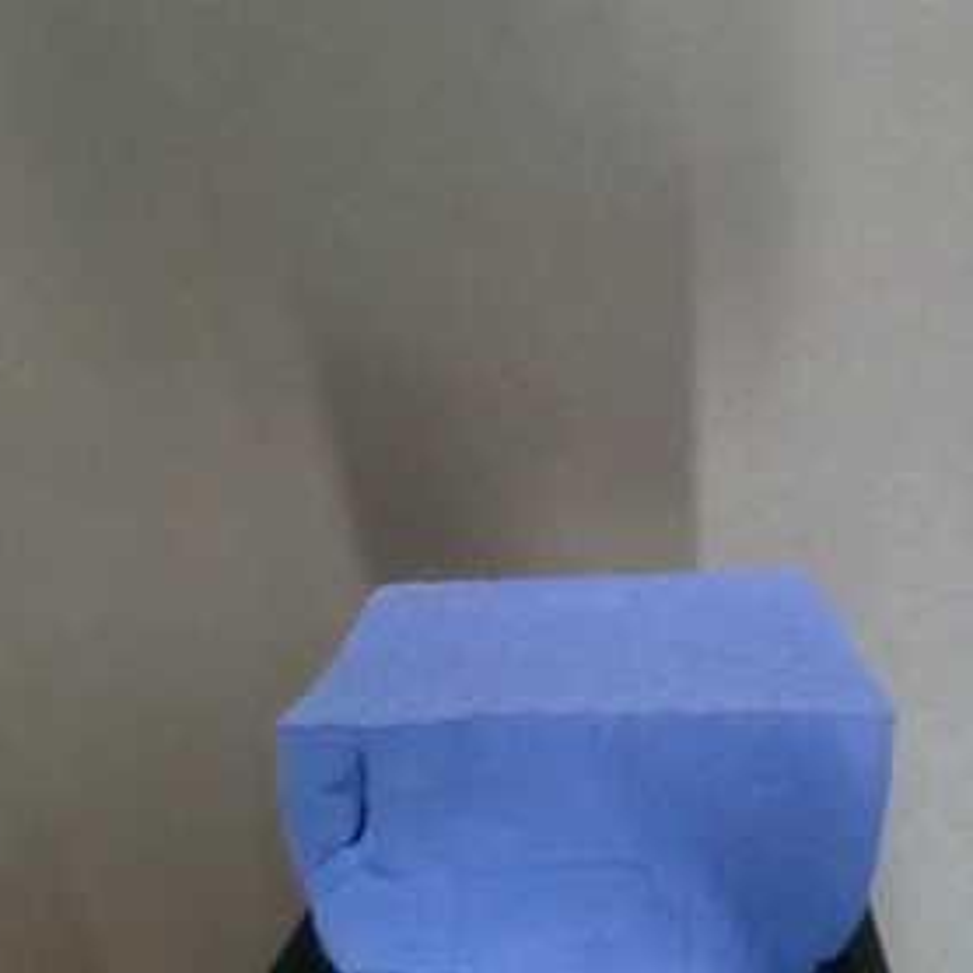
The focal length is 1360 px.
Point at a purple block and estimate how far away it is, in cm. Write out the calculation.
Location: (586, 803)
Opposite edges: (326, 944), (854, 924)
Size in the image = sqrt((854 - 326)^2 + (944 - 924)^2) = 528 px
True size: about 5.2 cm
Depth = focal length * true size / size in the image = 1360 * 5.2 / 528 = 13.4 cm
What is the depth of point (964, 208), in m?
0.241
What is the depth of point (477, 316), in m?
0.250
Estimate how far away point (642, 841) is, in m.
0.131
